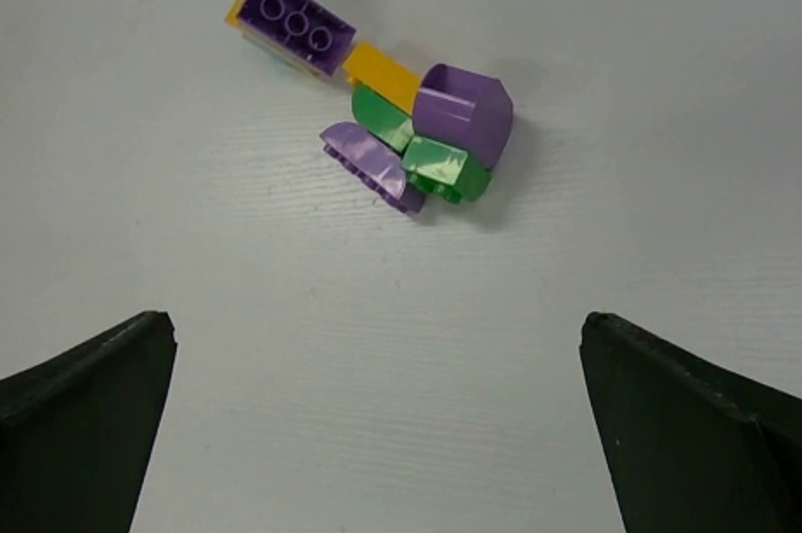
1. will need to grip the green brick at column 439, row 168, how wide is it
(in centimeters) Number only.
2.4
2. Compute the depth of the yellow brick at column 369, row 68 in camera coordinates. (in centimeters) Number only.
37.4
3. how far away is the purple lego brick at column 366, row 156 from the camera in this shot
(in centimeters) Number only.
36.4
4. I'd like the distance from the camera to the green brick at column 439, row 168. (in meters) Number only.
0.329
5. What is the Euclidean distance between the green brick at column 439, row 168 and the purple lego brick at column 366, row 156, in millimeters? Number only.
51
